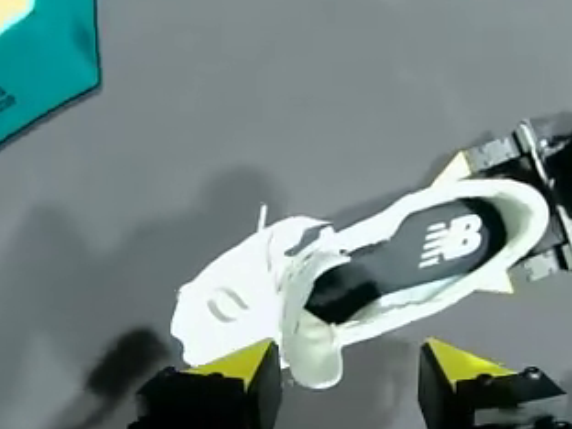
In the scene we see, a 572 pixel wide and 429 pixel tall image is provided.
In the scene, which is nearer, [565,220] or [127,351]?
[565,220]

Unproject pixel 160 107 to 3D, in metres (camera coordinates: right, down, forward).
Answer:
(-0.127, -0.102, 0.360)

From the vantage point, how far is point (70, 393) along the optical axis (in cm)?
33.3

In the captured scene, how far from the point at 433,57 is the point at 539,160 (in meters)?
0.155

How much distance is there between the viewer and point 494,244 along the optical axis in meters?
0.280

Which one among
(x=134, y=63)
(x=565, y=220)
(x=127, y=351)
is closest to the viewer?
(x=565, y=220)

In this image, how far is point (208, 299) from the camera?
0.925 feet

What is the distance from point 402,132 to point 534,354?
10.22 inches

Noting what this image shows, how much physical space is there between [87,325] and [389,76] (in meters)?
0.385

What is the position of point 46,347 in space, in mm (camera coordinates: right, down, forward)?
(-262, 139, 340)

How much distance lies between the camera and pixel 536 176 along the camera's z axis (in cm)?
27.2

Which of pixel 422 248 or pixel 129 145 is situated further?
pixel 129 145

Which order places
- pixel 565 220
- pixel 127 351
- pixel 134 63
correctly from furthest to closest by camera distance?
pixel 134 63 → pixel 127 351 → pixel 565 220

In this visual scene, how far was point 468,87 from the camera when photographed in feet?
1.129

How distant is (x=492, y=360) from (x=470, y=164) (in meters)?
0.190

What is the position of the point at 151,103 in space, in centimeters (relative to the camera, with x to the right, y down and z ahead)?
(-13.8, -10.7, 36.1)

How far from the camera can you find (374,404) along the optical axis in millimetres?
317

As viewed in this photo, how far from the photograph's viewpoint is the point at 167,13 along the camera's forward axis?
1.227ft

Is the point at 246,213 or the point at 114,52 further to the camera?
the point at 114,52

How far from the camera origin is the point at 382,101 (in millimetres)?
348

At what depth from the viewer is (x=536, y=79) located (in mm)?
341

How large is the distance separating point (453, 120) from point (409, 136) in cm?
5.0

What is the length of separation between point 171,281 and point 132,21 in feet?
0.929
